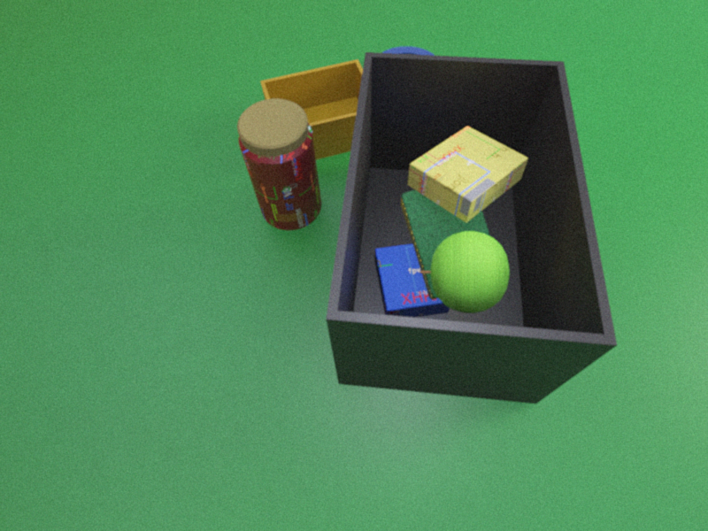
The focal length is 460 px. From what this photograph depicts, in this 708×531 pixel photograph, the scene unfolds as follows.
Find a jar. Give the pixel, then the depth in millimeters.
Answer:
(280, 162), 459 millimeters

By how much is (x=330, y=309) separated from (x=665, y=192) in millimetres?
505

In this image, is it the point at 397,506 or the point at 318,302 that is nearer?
the point at 397,506

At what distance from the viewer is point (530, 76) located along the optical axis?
18.44 inches

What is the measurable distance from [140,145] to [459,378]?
53.7 cm

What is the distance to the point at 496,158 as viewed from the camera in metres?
0.43

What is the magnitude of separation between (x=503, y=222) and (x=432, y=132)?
141mm

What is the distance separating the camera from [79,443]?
0.45 meters

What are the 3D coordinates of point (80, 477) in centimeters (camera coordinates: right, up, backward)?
(-26.0, -20.1, -43.3)

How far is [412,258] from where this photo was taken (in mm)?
506

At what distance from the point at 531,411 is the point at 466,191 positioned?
0.23m

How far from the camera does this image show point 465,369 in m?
0.39

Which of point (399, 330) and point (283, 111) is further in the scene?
point (283, 111)

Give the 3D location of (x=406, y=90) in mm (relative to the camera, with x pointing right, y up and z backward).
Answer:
(58, 191, -500)

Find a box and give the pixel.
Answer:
[466,173]

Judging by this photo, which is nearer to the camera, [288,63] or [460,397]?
[460,397]

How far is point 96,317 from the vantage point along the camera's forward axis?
20.31 inches

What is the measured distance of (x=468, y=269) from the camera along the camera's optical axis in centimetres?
37.4

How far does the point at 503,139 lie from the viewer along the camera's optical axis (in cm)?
54.5
